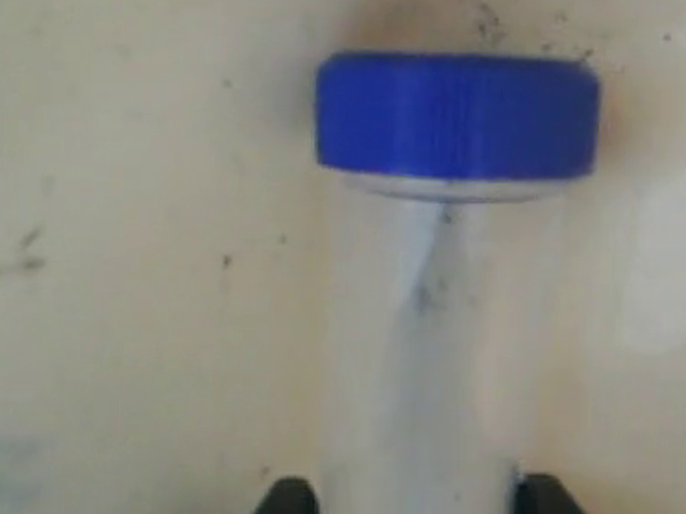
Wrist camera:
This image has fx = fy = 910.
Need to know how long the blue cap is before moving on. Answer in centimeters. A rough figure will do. 3cm.
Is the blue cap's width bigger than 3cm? No.
